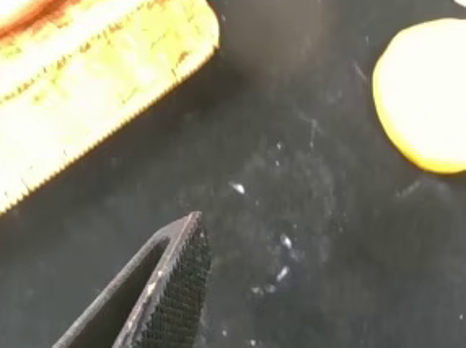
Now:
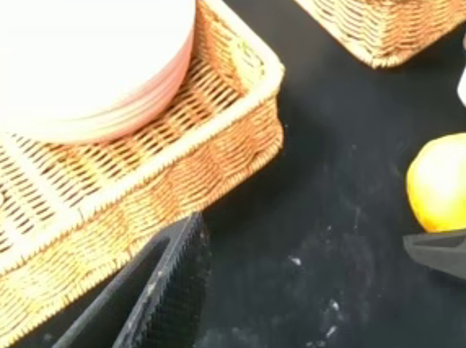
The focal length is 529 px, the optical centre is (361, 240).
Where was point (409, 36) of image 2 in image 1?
out of view
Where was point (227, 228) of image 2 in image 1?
[150, 148]
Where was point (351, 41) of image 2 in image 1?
out of view
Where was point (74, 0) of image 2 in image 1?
out of view
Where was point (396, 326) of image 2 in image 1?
[362, 265]
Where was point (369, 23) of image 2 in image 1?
out of view
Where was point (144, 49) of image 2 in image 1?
out of view
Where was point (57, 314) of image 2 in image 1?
out of view
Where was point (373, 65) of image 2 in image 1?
out of view
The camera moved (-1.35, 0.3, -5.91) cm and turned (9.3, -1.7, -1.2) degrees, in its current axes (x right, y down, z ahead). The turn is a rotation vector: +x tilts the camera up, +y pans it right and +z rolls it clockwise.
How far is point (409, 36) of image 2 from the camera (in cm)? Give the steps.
In image 1: out of view, so can't triangulate
Depth by eye ≈ 39.5 cm
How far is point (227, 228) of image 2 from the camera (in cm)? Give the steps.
In image 1: (150, 148)
Lens distortion: small
Without the rotation = (150, 148) rotated by (-9.3, 1.7, 1.2) degrees = (172, 231)
Shift in x = 172 - 227 = -55 px
Pixels from centre = 172 - 361 = -189 px
Depth = (focal length × move right - pixels from centre × move ahead) / shift = (529 × (-1.35) - (-189) × (-5.91)) / (-55) = (-714.15 - 1116.99) / (-55) = -1831.14 / (-55) = 33.3 cm
